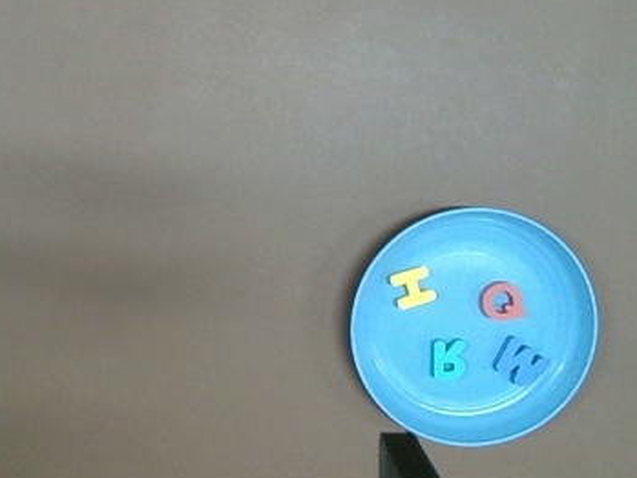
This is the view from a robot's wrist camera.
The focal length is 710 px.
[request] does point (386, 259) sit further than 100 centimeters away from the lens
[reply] no
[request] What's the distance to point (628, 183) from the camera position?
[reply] Close to 61.0 centimeters.
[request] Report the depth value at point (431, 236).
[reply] Around 59.8 centimeters.
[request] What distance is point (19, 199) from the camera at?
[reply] 56.3 centimeters or so.
